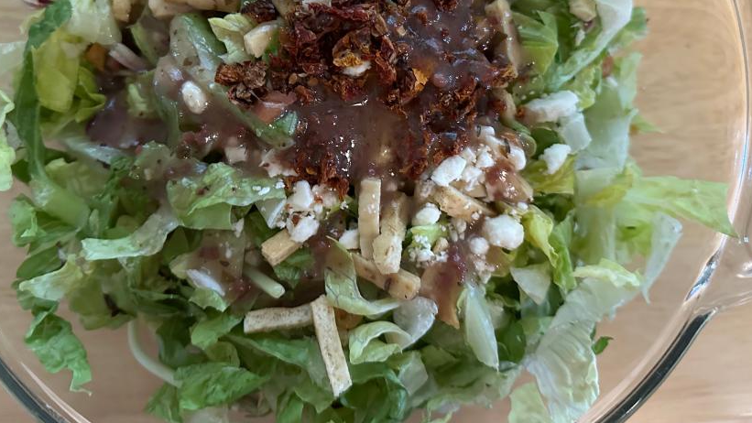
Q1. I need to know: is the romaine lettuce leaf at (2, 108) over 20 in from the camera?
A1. No

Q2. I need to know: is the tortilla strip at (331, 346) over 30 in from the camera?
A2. No

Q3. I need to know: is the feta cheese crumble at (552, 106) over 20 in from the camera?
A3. No

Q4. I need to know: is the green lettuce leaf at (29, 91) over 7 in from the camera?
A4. Yes

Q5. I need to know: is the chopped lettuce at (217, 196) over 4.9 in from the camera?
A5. Yes

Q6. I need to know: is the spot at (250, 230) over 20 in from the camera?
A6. No

